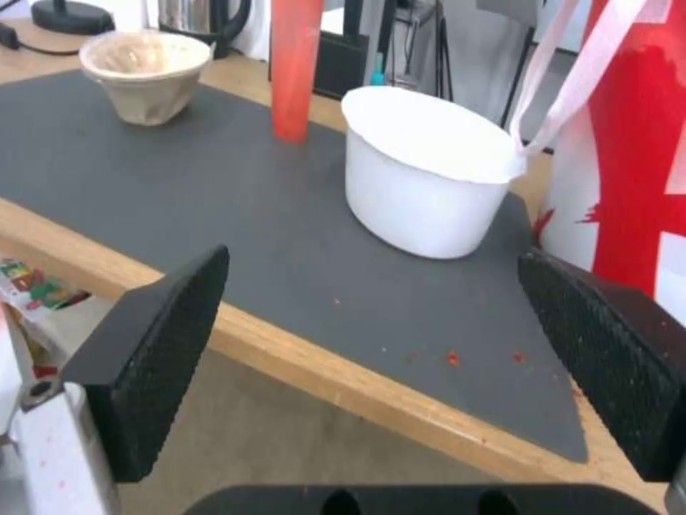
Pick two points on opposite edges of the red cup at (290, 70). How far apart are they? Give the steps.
Physical size ≈ 6.5 cm
Edge pixels: (270, 70), (314, 71)
Size in pixels = √((314 - 270)² + (71 - 70)²) = 44 px
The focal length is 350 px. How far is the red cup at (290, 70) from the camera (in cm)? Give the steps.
Depth = focal length · physical size / size in pixels = 350 · 6.5 / 44 = 51.7 cm
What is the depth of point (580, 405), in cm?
28.9
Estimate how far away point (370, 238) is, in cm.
40.9
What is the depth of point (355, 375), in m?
0.270
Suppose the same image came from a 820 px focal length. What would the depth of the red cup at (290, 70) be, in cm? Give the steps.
Depth = focal length · physical size / size in pixels = 820 · 6.5 / 44 = 121.1 cm
